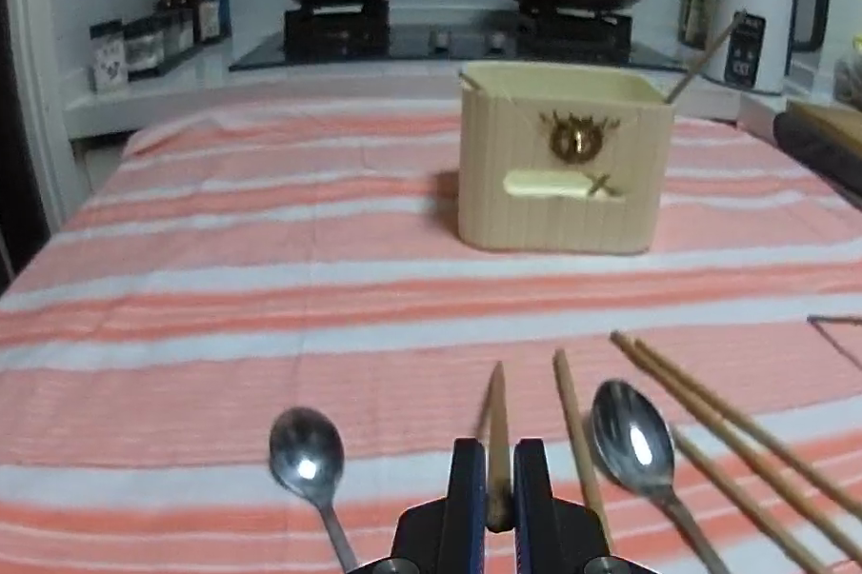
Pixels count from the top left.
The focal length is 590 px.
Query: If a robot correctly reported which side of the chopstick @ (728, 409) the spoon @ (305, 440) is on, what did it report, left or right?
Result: Left
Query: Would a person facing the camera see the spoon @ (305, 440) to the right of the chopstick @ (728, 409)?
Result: Yes
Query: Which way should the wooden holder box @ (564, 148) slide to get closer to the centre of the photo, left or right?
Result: Left
